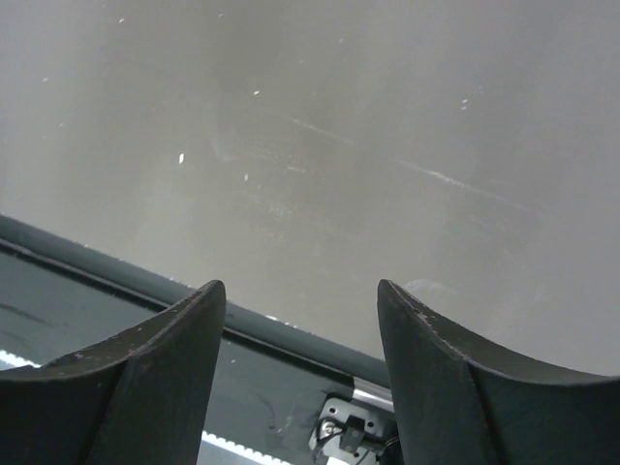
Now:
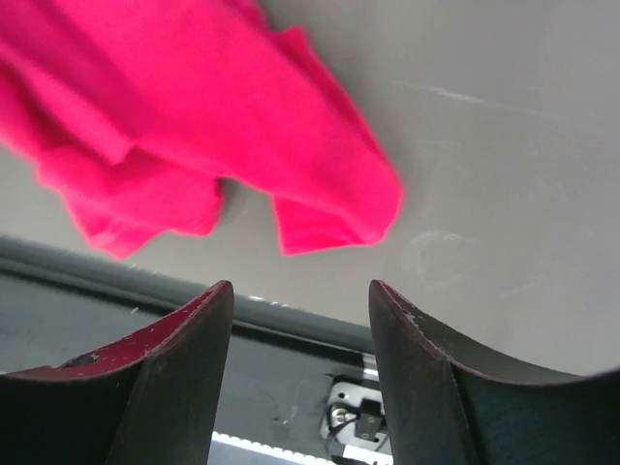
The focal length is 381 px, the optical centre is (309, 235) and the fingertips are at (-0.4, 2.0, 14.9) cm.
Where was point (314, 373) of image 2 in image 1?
[311, 388]
